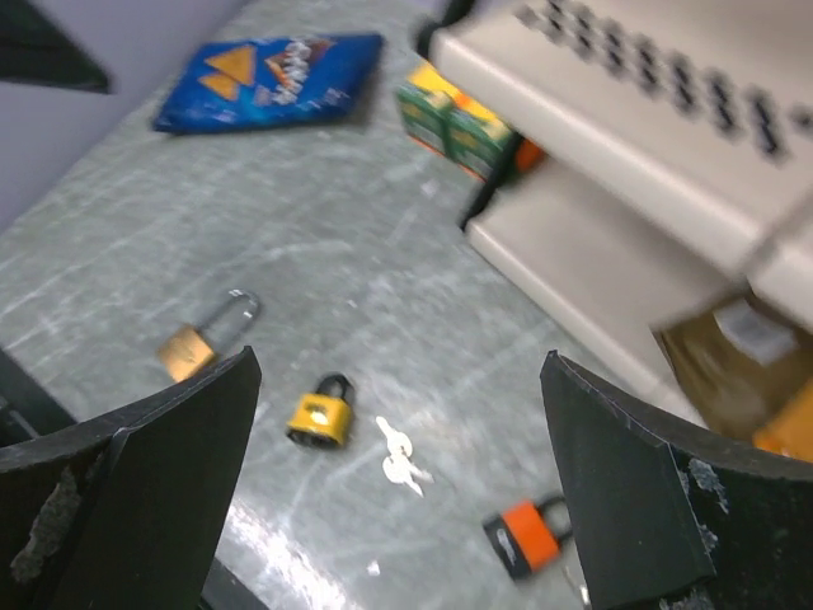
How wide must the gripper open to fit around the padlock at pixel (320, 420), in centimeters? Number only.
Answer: 4.8
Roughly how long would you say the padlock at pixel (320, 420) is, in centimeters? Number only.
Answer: 6.9
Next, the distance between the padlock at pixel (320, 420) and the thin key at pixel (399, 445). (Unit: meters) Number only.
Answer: 0.072
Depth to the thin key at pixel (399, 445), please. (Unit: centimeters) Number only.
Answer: 43.7
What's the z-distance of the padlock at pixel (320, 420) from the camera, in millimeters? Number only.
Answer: 430
